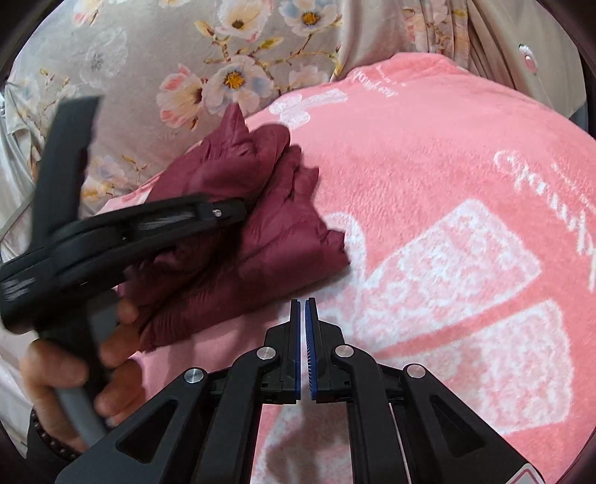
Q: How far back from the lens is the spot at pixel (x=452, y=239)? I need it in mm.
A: 138 mm
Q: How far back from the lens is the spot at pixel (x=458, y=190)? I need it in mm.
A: 160 mm
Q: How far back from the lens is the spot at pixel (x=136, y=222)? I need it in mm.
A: 83 mm
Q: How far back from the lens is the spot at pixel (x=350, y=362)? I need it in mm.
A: 70 mm
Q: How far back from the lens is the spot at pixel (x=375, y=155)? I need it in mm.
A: 245 mm
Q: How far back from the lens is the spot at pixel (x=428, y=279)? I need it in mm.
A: 130 mm
